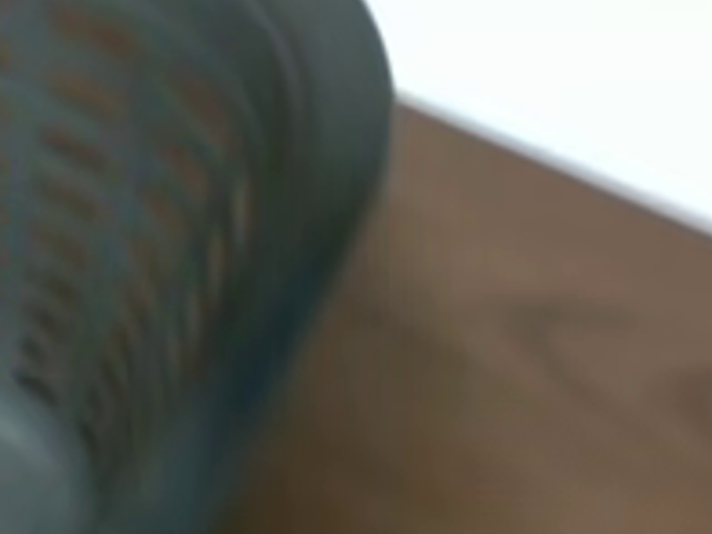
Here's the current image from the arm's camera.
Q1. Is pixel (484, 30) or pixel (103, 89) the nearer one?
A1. Pixel (103, 89).

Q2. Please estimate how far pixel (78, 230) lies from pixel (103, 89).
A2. 6.4 centimetres.

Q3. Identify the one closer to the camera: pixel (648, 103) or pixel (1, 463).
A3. Pixel (1, 463).

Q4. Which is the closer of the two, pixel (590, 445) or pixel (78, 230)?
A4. Pixel (78, 230).

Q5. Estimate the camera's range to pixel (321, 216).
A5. 23.2 centimetres.

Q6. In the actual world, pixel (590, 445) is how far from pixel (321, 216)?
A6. 34.8 centimetres.

